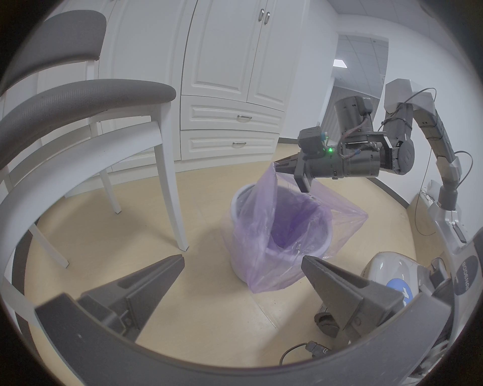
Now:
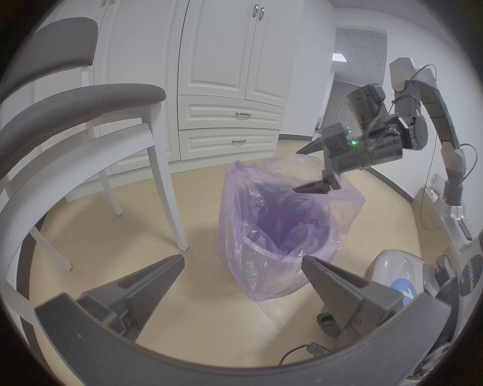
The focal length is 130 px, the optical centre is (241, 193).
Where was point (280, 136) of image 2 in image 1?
[279, 139]
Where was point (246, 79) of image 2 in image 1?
[249, 82]
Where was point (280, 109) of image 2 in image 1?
[280, 113]
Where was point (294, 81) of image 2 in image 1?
[295, 86]
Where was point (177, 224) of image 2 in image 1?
[179, 223]
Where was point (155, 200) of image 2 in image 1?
[154, 199]
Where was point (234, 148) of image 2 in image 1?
[234, 150]
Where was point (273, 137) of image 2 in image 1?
[272, 140]
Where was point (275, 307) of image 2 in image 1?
[273, 307]
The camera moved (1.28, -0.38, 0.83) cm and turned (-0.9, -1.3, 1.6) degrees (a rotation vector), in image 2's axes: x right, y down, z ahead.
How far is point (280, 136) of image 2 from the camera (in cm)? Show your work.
Same point in image 1: (279, 139)
Lens distortion: too large to triangulate
Depth by eye ≈ 179.2 cm
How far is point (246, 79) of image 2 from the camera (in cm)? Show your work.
Same point in image 1: (249, 82)
Lens distortion: too large to triangulate
Depth by eye ≈ 62.0 cm
